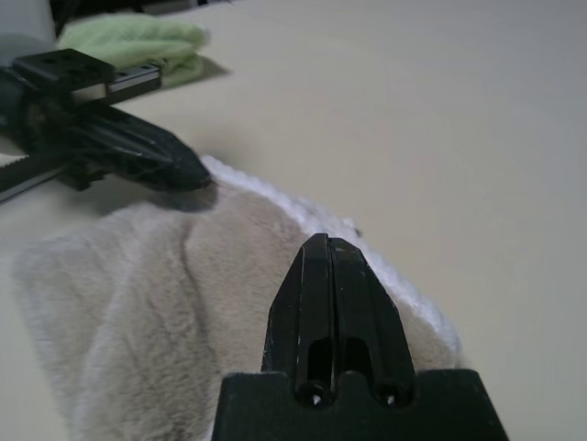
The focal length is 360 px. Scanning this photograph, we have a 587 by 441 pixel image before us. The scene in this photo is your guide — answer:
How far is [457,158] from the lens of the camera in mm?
291

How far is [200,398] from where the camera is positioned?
0.126 m

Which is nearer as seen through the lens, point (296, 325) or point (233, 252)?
point (296, 325)

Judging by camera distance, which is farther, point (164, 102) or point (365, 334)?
point (164, 102)

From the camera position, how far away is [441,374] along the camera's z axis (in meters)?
0.064

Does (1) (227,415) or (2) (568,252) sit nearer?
(1) (227,415)

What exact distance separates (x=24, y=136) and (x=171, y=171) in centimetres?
8.0

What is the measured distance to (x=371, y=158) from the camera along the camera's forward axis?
0.289 metres

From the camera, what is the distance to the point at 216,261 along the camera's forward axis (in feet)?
0.535

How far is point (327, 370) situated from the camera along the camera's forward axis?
3.05 inches

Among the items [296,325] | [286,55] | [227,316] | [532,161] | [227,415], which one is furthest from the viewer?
[286,55]

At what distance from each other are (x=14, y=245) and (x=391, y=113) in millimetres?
319

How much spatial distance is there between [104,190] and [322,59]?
0.331 meters

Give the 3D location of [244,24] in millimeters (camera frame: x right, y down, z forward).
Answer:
(-75, -322, 587)

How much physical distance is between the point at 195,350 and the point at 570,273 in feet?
0.687

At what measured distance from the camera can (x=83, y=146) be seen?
0.201m

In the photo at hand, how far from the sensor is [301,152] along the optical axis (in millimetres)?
294

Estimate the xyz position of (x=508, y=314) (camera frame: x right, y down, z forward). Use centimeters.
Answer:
(11.2, 4.8, 18.4)

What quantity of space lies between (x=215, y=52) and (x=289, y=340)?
0.479m

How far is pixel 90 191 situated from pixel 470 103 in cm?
36.1

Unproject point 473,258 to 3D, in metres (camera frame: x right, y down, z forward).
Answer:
(0.109, 0.023, 0.212)

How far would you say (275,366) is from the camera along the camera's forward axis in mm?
74

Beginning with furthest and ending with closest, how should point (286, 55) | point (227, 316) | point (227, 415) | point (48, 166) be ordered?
point (286, 55), point (48, 166), point (227, 316), point (227, 415)
